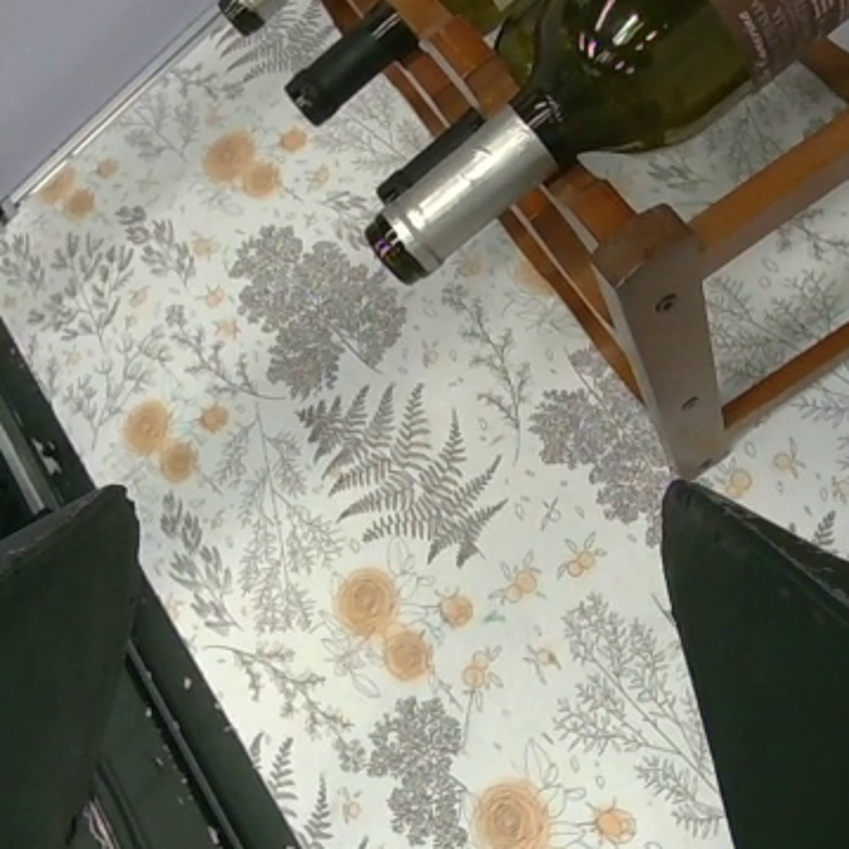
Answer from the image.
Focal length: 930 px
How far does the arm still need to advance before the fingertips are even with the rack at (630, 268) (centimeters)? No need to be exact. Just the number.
13
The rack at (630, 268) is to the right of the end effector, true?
yes
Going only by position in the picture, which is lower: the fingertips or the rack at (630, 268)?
the fingertips
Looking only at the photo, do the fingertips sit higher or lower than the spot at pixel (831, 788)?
higher
